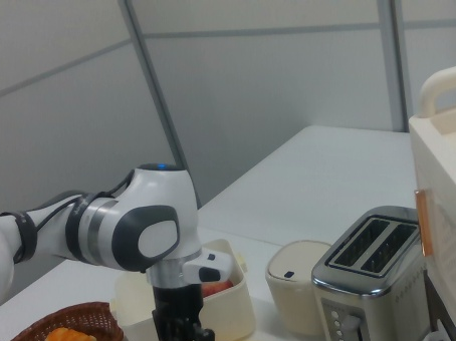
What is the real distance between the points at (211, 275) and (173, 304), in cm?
7.5
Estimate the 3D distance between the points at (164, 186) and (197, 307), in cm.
20.6
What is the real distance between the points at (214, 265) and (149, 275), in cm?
10.0
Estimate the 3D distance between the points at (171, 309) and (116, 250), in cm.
17.0
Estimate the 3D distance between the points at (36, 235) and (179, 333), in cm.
26.5
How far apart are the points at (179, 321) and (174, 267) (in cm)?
10.8
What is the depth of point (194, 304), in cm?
93.3
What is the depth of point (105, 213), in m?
0.801
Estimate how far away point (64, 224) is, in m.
0.827
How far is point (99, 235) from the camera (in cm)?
79.3
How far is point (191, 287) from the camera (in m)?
0.929
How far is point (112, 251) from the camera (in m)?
0.786
